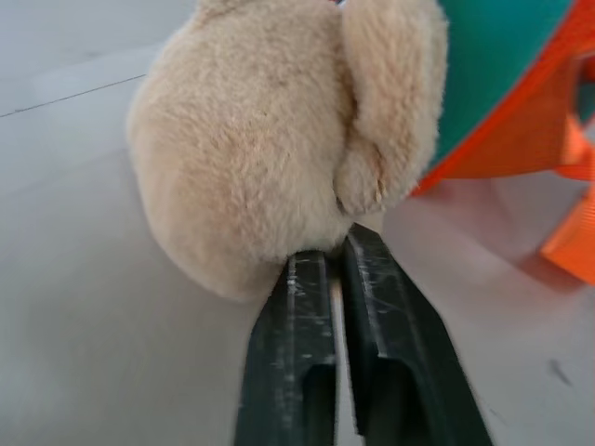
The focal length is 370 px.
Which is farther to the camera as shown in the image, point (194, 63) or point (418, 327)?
point (194, 63)

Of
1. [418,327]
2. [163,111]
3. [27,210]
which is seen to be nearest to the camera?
[418,327]

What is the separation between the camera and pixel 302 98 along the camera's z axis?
7.5 centimetres

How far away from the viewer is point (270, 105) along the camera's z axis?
0.248 ft

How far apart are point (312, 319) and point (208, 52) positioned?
0.206 ft

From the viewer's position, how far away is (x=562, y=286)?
0.166m

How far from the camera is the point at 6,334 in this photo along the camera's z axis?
0.363 ft

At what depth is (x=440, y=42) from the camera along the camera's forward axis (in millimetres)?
63

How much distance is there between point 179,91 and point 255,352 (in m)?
0.059

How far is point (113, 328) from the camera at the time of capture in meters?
0.116

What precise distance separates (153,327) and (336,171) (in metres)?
0.081

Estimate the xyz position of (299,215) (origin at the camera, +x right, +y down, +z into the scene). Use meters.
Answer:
(0.000, -0.002, 0.076)

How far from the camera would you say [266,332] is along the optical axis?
63 millimetres

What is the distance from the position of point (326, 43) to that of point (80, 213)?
12.1 cm

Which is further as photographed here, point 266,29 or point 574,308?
point 574,308

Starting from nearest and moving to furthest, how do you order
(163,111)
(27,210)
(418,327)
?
(418,327) → (163,111) → (27,210)

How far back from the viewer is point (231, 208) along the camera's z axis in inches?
3.03

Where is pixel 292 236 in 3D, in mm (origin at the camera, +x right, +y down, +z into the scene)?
(-1, 3, 77)

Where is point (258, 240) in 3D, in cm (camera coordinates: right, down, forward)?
(-0.8, 0.3, 7.8)

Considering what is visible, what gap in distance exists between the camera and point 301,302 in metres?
0.065

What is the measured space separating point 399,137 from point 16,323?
12.5 cm

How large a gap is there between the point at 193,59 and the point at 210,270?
4.9cm
